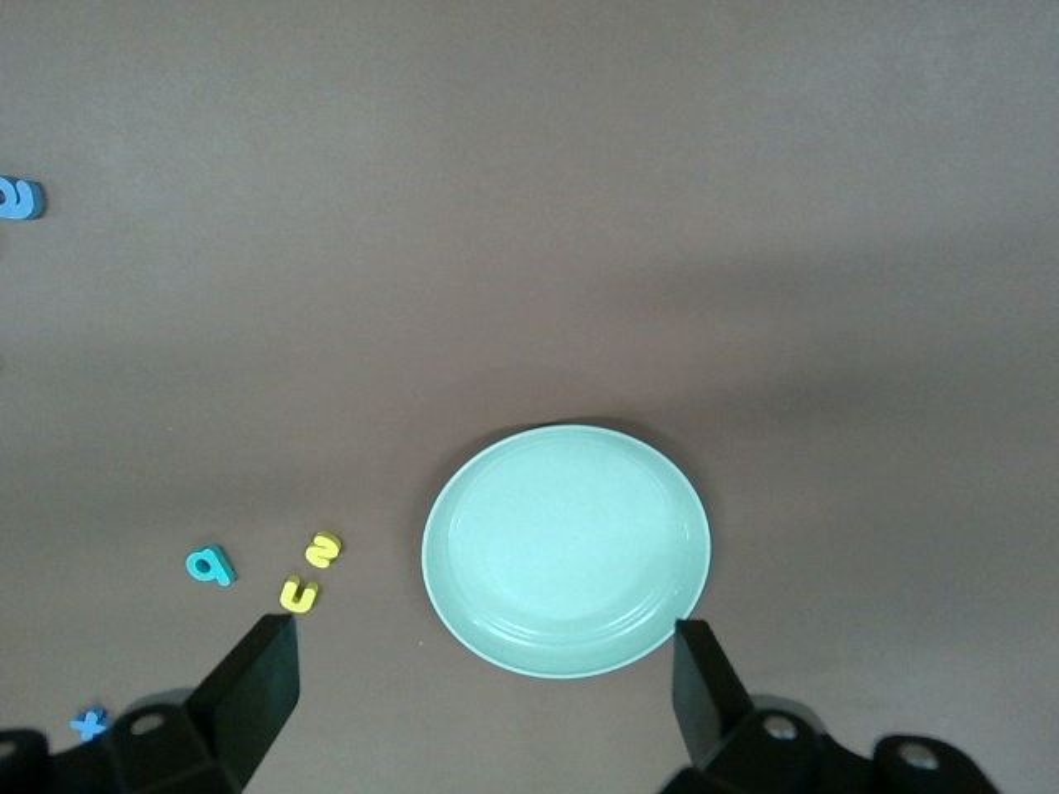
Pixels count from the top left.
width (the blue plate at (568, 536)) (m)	0.195
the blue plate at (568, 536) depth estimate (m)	0.456
